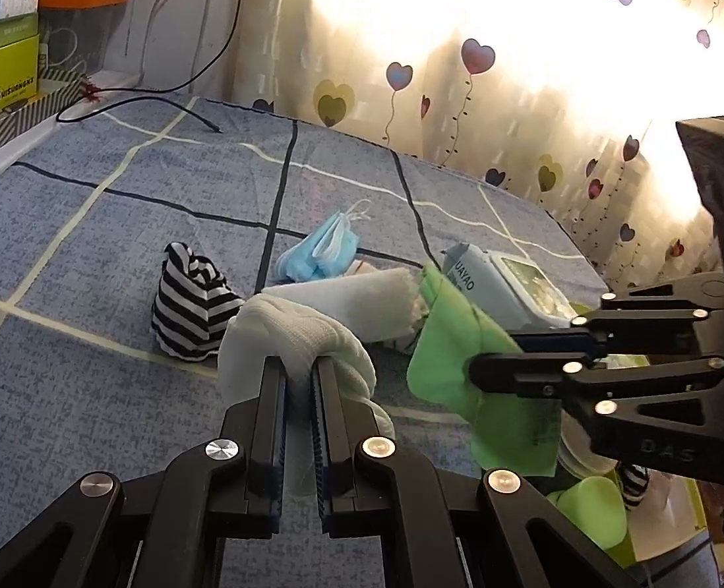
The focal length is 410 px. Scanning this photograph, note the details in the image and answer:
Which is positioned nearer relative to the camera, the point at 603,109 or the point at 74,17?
the point at 74,17

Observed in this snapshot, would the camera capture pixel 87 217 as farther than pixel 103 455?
Yes

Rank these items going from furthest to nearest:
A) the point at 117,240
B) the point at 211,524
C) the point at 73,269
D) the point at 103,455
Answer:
the point at 117,240 → the point at 73,269 → the point at 103,455 → the point at 211,524

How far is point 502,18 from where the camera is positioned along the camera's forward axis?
22.41 inches

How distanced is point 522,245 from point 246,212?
392 mm

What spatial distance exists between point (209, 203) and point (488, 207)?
44.1 centimetres

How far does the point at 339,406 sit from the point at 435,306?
95mm

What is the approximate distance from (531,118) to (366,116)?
12.99 inches

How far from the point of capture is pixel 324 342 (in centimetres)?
12.2

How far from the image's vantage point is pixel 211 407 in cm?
20.8

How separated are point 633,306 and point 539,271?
187 mm

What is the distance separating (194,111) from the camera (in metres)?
0.488

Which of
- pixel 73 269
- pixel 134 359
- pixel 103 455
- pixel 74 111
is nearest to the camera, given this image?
pixel 103 455

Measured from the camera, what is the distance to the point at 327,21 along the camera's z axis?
522mm

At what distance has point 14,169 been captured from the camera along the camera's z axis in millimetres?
262

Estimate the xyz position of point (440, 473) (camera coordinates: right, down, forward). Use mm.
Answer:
(18, 38, 79)

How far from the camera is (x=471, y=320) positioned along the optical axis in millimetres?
179

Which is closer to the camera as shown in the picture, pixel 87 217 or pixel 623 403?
pixel 623 403

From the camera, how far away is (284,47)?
53.2cm

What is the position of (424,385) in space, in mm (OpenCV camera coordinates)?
(29, 42, 181)

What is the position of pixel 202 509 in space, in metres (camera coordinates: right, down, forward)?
(-0.026, 0.039, 0.060)

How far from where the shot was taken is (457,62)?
0.636 meters

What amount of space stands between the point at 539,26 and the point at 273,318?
0.762m
